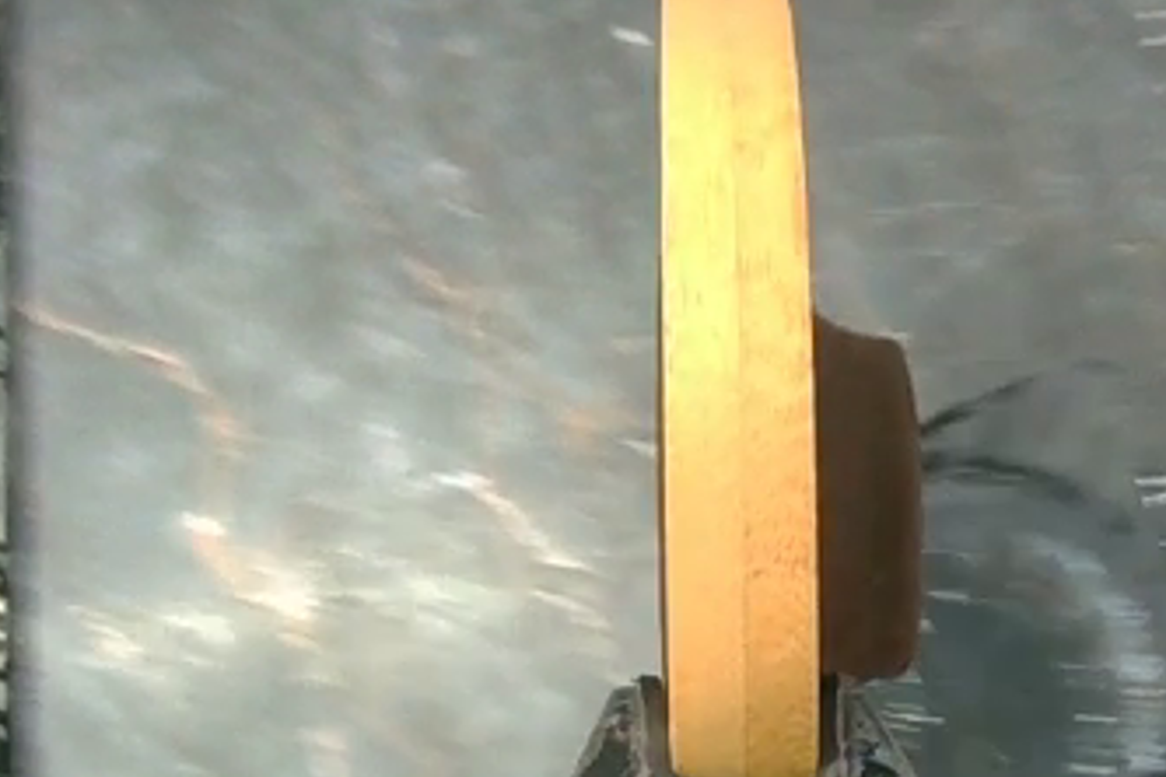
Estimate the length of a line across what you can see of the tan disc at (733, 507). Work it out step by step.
Actual span: about 1.2 cm
Edge pixels: (664, 509), (818, 506)
Span in pixels = sqrt((818 - 664)^2 + (509 - 506)^2) = 154 px
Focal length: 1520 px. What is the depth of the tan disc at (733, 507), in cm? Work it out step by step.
Distance from the camera = focal length * actual span / span in pixels = 1520 * 1.2 / 154 = 11.8 cm
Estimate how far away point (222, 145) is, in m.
0.38
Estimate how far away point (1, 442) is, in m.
0.36
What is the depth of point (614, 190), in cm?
37.2
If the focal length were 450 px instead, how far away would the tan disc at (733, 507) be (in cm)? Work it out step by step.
Distance from the camera = focal length * actual span / span in pixels = 450 * 1.2 / 154 = 3.5 cm
